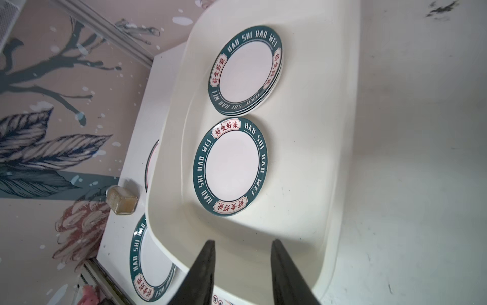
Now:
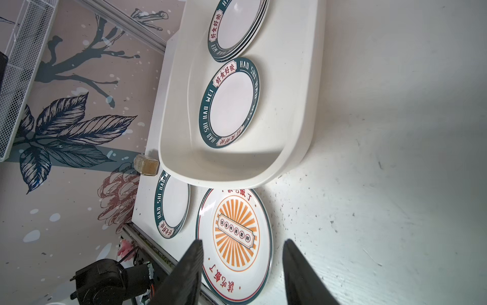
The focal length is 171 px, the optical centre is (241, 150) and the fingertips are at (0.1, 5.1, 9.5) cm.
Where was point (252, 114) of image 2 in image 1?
[258, 189]
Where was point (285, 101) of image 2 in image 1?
[294, 185]
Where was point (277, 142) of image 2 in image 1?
[284, 226]
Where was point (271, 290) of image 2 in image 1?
out of view
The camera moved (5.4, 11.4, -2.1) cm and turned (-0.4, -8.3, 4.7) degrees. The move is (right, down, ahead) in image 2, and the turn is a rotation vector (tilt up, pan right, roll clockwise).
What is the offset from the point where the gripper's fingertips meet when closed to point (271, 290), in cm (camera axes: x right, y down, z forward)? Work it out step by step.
In image 1: out of view, so can't triangulate
Depth by eye ≈ 23.9 cm
Right of the camera ≈ 4.1 cm
Down from the camera ≈ 18.3 cm
Offset = (right, down, depth) - fingertips = (4.1, 18.3, 23.9) - (0.1, 5.1, 9.5) = (4.0, 13.2, 14.4) cm
Between the fingers? no
